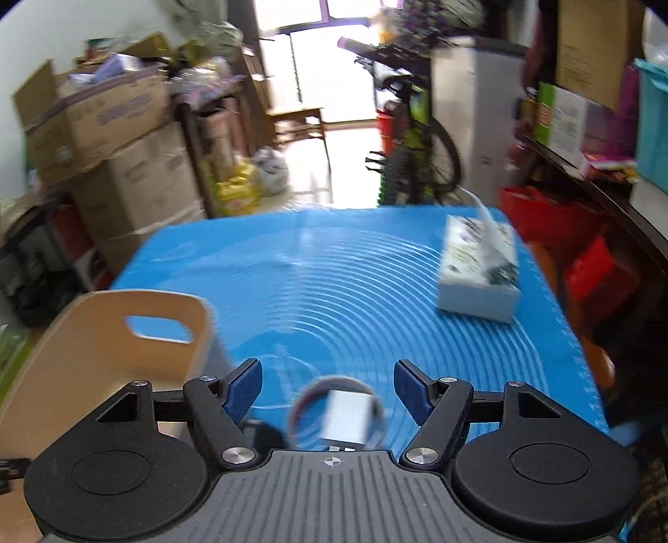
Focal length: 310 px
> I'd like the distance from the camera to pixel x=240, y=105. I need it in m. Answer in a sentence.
The camera is separated from pixel x=240, y=105 by 1.542 m.
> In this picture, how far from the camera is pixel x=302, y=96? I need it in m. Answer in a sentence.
Pixel x=302, y=96 appears at a camera distance of 2.533 m.
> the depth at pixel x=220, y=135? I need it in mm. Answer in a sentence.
From the lens, pixel x=220, y=135 is about 1337 mm away.
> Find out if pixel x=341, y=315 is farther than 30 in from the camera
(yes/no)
No
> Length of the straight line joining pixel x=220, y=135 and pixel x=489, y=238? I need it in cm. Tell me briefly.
Straight-line distance, pixel x=220, y=135 to pixel x=489, y=238: 146.1 cm.
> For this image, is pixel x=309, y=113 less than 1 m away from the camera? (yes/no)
No
